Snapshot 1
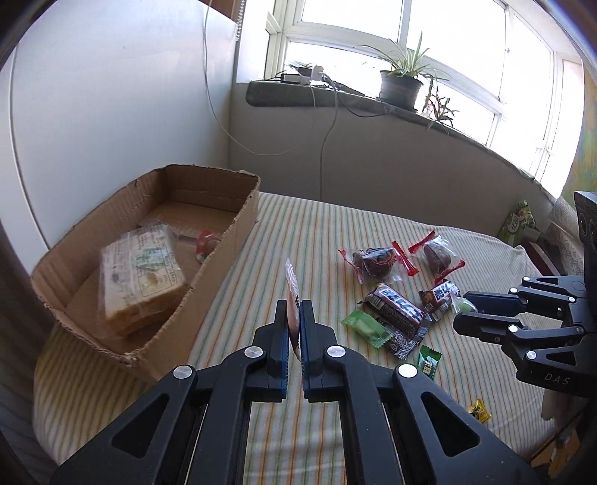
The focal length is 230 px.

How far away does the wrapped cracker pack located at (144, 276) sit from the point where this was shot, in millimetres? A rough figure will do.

Looks like 162mm.

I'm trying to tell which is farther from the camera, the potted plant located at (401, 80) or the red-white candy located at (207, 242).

My answer is the potted plant.

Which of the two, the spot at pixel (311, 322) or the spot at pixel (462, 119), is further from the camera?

Looks like the spot at pixel (462, 119).

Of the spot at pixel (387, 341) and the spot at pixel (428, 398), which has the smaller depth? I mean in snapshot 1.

That would be the spot at pixel (428, 398).

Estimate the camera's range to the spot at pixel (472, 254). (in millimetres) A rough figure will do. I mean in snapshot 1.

The camera is 321mm from the spot at pixel (472, 254).

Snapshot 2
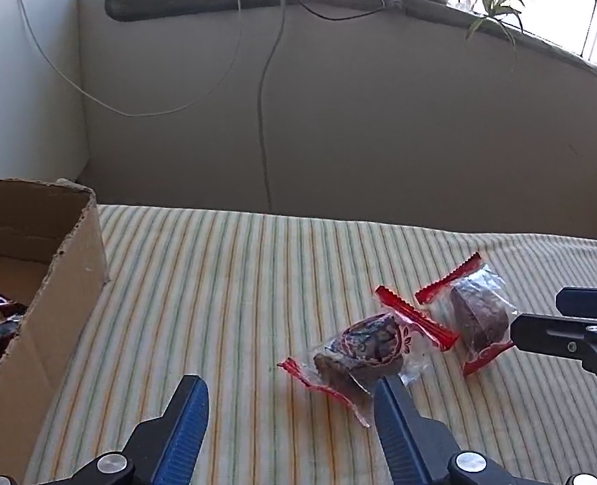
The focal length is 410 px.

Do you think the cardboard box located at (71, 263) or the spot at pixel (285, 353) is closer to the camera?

Closer: the cardboard box located at (71, 263)

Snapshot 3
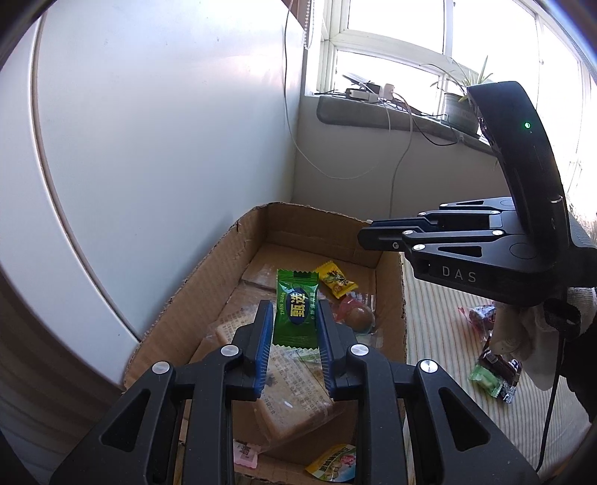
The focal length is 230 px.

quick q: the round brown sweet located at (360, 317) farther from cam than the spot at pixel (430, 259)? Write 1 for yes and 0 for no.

1

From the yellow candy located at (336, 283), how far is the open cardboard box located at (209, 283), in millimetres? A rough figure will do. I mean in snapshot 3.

Looks like 130mm.

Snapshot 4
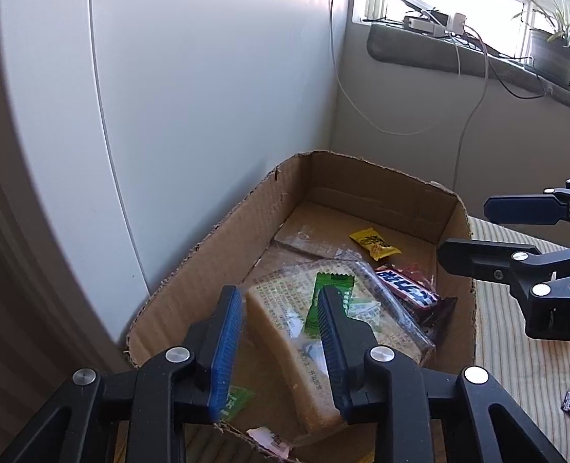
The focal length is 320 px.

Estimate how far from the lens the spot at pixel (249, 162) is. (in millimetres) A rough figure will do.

270mm from the camera.

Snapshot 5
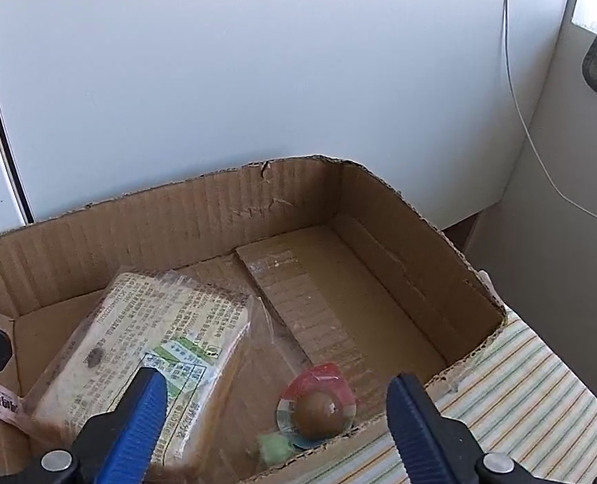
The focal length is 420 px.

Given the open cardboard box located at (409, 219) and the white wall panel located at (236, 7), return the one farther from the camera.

It's the open cardboard box.

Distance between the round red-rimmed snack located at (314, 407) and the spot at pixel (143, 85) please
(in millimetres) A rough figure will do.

Roughly 194mm in a straight line.

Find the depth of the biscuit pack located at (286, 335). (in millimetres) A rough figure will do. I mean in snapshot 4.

174mm from the camera.

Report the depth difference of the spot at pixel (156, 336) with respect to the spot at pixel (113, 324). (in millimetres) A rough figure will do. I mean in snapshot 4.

Depth difference is 31mm.

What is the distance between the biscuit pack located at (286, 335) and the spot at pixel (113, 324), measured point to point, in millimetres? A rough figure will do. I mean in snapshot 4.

My estimate is 94mm.

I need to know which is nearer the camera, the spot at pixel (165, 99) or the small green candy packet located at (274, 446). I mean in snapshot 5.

The small green candy packet located at (274, 446) is in front.

